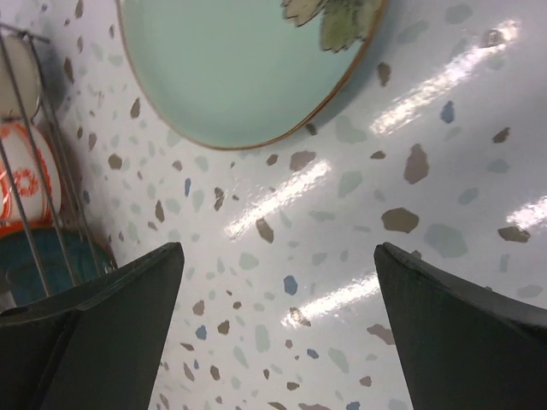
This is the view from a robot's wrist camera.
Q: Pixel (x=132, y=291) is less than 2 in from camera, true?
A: no
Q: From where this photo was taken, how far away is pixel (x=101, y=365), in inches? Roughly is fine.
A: around 3 in
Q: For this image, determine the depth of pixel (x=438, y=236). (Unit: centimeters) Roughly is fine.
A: around 19 cm
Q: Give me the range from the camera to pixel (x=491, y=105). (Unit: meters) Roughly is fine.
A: around 0.17 m
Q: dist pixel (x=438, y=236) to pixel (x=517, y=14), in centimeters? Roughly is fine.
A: around 11 cm
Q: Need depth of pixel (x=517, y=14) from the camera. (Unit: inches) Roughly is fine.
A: around 6 in
